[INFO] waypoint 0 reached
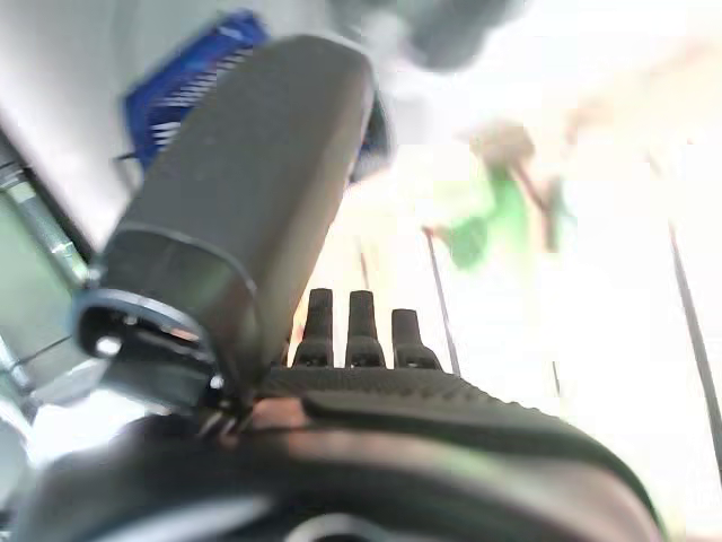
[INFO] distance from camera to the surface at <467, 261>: 408 mm
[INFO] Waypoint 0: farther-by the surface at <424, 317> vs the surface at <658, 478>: 145 mm
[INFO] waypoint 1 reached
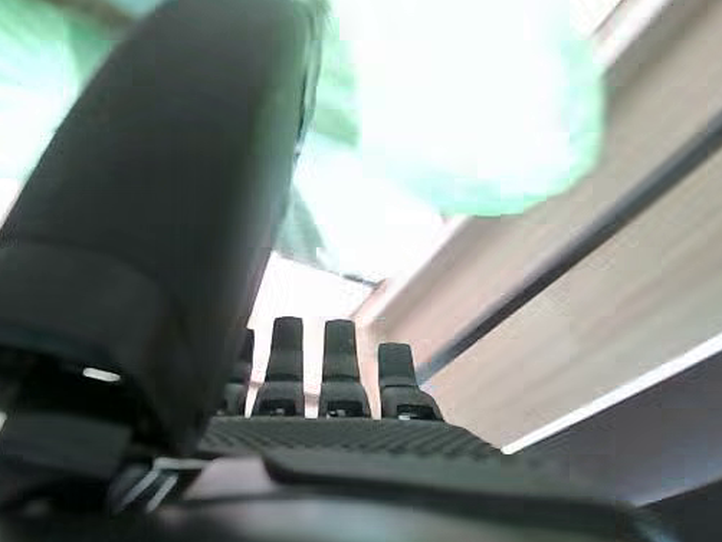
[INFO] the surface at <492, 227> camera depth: 270 mm
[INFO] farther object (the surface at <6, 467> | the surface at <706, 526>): the surface at <706, 526>
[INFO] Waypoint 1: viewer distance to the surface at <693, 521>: 194 mm
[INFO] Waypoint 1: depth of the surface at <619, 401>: 202 mm
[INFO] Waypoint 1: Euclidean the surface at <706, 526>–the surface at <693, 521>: 4 mm
